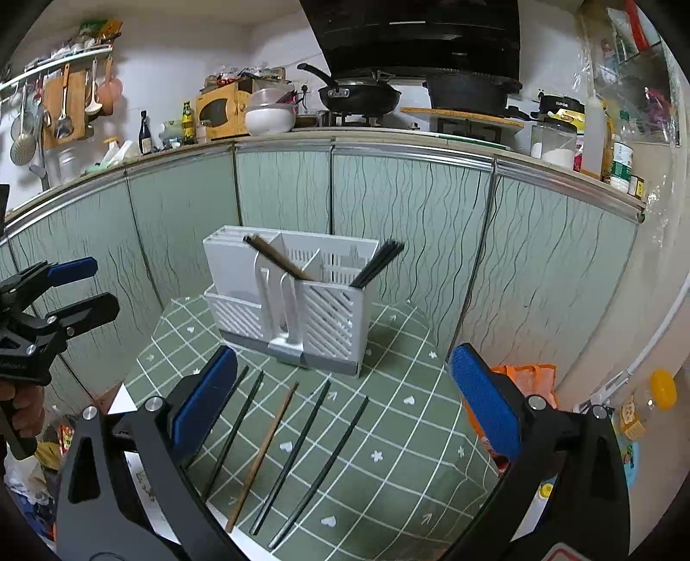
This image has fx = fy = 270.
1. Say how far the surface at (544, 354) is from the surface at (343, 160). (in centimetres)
94.9
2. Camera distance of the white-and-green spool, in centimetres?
not in frame
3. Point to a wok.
(360, 98)
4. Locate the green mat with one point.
(388, 414)
